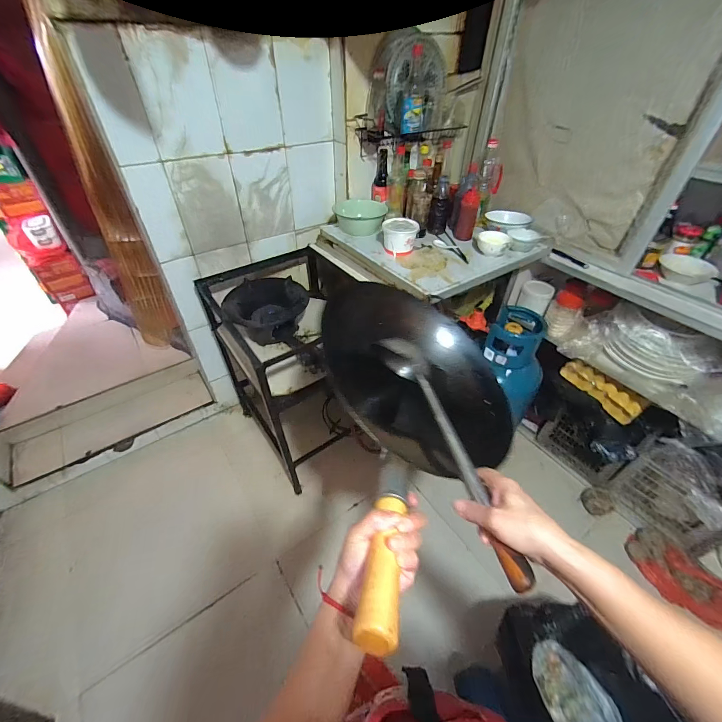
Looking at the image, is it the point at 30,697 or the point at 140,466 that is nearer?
the point at 30,697

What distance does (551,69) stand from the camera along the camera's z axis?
1103 millimetres

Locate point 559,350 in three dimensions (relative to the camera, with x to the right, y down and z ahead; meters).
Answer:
(0.713, -0.037, 1.228)

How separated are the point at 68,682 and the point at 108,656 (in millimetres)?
101

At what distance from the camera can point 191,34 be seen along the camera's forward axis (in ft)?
2.998

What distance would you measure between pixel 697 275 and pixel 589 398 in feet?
1.675

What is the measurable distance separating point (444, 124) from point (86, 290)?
2.221 meters

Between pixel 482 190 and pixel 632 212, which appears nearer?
pixel 632 212

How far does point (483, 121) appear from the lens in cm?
132.8

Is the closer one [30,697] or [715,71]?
[715,71]

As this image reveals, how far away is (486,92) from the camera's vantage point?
1.276 meters

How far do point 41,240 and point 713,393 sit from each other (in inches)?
122.62

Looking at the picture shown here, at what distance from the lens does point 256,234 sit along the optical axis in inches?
51.70

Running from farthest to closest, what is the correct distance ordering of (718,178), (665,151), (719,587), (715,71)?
(719,587)
(718,178)
(665,151)
(715,71)

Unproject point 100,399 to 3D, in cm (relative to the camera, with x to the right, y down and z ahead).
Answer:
(-123.8, 18.4, 162.4)

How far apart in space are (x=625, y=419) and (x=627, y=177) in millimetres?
837

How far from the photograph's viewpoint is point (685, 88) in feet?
2.913

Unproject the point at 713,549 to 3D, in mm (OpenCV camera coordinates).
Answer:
(1279, 684, 1238)

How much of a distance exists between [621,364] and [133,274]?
1.927 meters

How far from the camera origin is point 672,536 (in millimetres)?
1299

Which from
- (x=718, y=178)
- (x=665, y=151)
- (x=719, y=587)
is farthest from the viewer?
(x=719, y=587)

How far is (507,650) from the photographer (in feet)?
2.560

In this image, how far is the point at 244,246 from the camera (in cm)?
130.6
